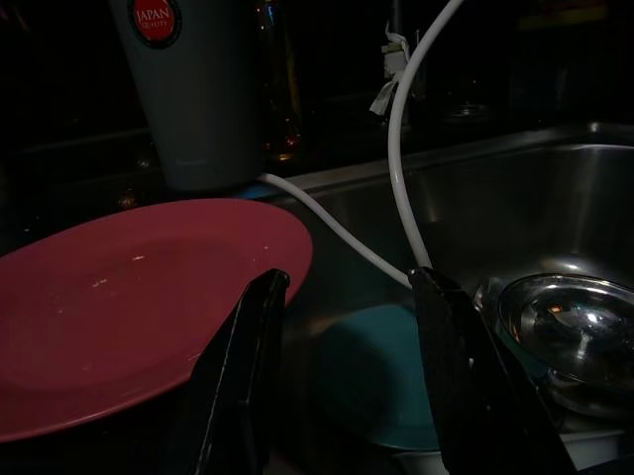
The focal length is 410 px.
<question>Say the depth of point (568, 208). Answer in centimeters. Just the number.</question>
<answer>53.6</answer>
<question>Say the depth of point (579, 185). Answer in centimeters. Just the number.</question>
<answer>52.7</answer>
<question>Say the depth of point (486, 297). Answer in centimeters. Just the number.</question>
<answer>54.3</answer>
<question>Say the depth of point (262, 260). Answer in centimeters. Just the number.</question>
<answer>25.1</answer>
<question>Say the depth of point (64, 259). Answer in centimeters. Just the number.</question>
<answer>28.6</answer>
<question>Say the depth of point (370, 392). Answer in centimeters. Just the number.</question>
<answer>42.9</answer>
